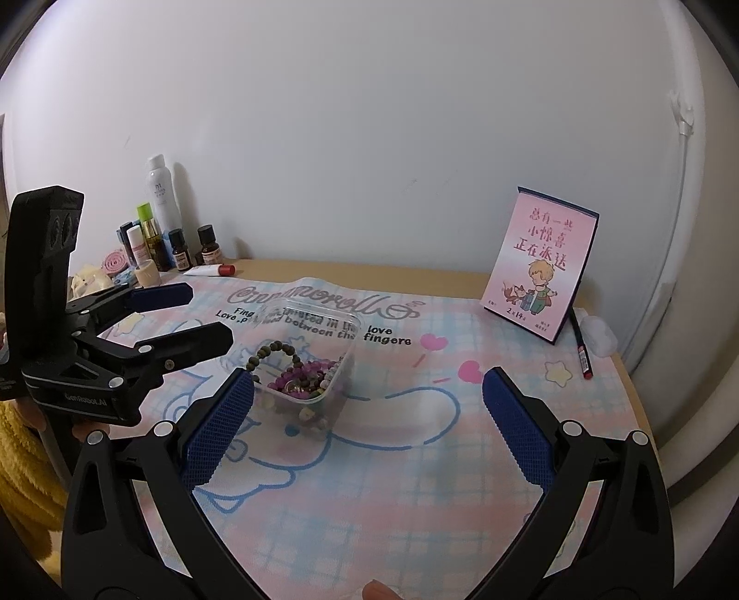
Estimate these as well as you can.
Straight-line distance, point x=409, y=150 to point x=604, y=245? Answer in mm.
365 millimetres

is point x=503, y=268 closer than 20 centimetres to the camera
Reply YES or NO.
NO

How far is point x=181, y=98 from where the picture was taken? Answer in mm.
366 millimetres

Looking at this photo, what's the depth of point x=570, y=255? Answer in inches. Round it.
10 inches

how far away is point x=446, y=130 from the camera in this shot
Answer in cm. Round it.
34 centimetres

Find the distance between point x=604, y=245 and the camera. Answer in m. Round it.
0.35 metres

